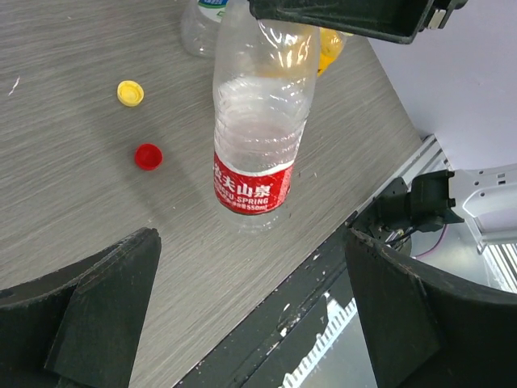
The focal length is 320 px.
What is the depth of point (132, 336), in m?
0.116
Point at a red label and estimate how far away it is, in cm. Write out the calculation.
Pixel: (246, 194)
Opposite edges: (214, 181), (287, 192)
Size in the image = √((287 − 214)² + (192 − 181)²) = 74 px
True size ≈ 5.6 cm
Distance from the camera = focal length × true size / size in the image = 320 × 5.6 / 74 = 24.2 cm
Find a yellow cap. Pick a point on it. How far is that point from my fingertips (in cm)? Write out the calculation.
Where the fingertips would meet: pixel (252, 234), depth ≈ 14.9 cm
Yellow cap: pixel (130, 92), depth ≈ 39.5 cm
Ahead = object depth − fingertip depth = 39.5 − 14.9 = 24.6 cm
Right of the fingertips ≈ -15.8 cm
Down from the fingertips ≈ -14.8 cm
Total distance = √(ahead² + right² + down²) = √(24.6² + (-15.8)² + (-14.8)²) = 32.8 cm
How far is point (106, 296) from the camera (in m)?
0.096
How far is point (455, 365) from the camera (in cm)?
6.9
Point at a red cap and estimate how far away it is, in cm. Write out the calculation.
Pixel: (148, 155)
Opposite edges: (135, 156), (162, 156)
Size in the image = 162 − 135 = 27 px
True size ≈ 3.3 cm
Distance from the camera = focal length × true size / size in the image = 320 × 3.3 / 27 = 39.1 cm
